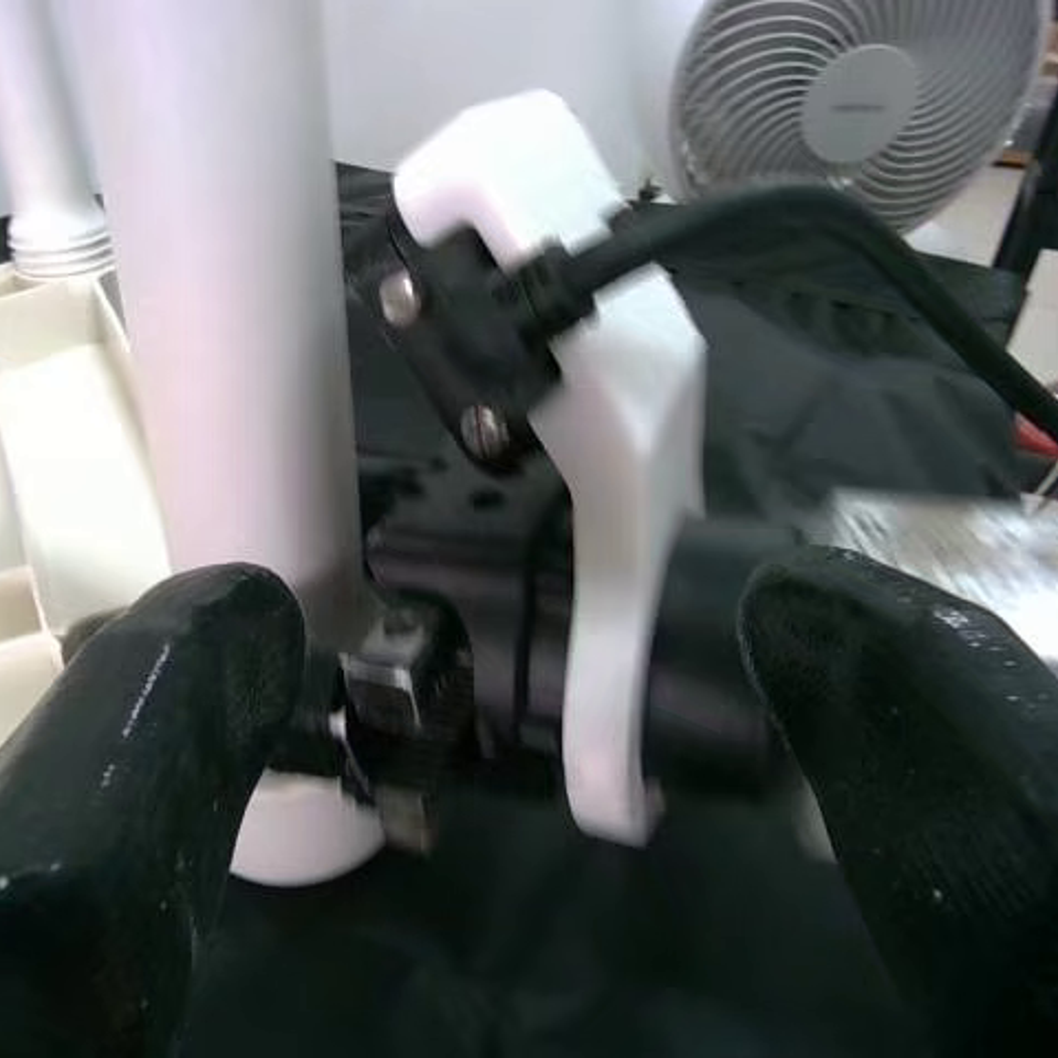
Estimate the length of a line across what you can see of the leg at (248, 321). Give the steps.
Real span ≈ 3.1 cm
Edges: (129, 331), (342, 314)
Apparent span = √((342 - 129)² + (331 - 314)²) = 214 px
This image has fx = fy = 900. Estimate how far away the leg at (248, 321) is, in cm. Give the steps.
Distance from the camera = focal length · real span / apparent span = 900 · 3.1 / 214 = 13.0 cm
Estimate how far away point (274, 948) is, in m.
0.167
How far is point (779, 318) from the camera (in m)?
0.409
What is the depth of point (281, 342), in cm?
12.6
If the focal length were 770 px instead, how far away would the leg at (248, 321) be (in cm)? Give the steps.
Distance from the camera = focal length · real span / apparent span = 770 · 3.1 / 214 = 11.2 cm
